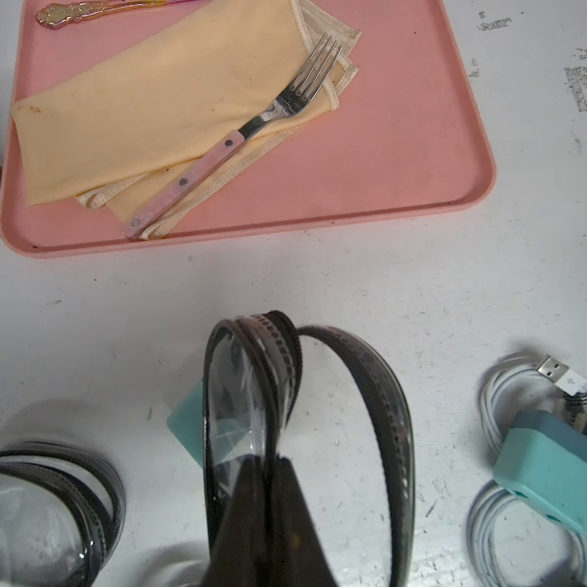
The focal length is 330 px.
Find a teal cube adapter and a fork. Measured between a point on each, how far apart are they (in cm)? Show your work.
Teal cube adapter: at (554, 467), depth ≈ 18.0 cm
Fork: at (300, 92), depth ≈ 27.4 cm
Difference in the image plane ≈ 27.5 cm
Depth difference = 27.4 - 18.0 = 9.4 cm
Total distance = √(difference in the image plane² + depth difference²) = √(27.5² + 9.4²) = 29.1 cm
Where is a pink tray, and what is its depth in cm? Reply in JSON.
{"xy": [394, 155], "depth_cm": 26.8}
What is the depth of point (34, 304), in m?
0.24
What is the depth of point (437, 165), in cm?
26.5
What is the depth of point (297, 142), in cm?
27.2
